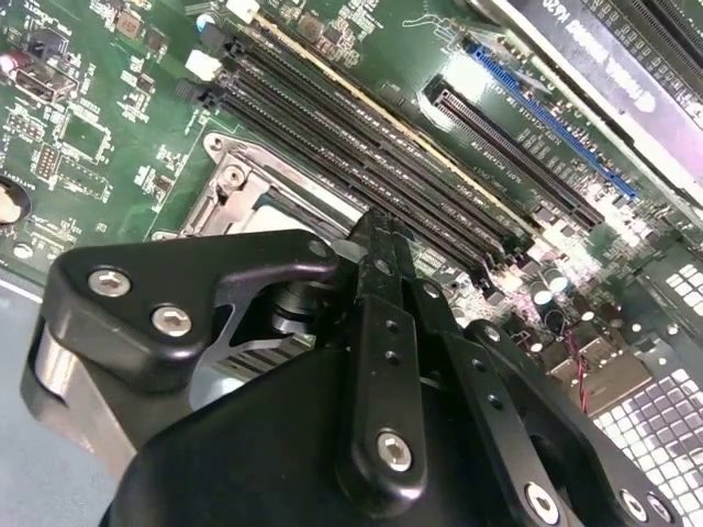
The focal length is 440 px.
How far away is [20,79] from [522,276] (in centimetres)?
21.8

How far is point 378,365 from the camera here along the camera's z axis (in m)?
0.078

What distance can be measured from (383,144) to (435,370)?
10.1 centimetres

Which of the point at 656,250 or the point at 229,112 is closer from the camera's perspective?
the point at 229,112

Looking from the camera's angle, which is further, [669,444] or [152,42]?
[669,444]

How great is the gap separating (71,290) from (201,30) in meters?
0.113

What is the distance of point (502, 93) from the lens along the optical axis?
16.2cm

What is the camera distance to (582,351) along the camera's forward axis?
213 mm

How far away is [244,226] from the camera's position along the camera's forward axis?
0.616 feet

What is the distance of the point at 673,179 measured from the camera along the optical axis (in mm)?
105

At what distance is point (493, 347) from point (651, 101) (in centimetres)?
6.7

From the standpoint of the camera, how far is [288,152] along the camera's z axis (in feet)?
0.576

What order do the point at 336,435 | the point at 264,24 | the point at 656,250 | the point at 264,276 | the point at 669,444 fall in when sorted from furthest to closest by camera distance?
the point at 656,250 > the point at 669,444 > the point at 264,24 > the point at 264,276 > the point at 336,435

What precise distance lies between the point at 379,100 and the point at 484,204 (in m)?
0.063

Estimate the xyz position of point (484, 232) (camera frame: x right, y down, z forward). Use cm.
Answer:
(5.9, -1.3, 19.0)

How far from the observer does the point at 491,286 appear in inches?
7.51

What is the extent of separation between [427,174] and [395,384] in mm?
118

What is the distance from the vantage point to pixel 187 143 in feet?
0.575

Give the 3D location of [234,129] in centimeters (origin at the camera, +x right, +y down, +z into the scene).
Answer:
(-4.5, -5.2, 17.2)

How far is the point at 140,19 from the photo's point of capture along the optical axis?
0.496 feet

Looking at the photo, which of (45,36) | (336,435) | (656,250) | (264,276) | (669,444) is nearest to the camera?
(336,435)

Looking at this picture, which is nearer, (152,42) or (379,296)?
(379,296)

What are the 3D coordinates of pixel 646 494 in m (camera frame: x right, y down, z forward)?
(0.055, 0.043, 0.080)
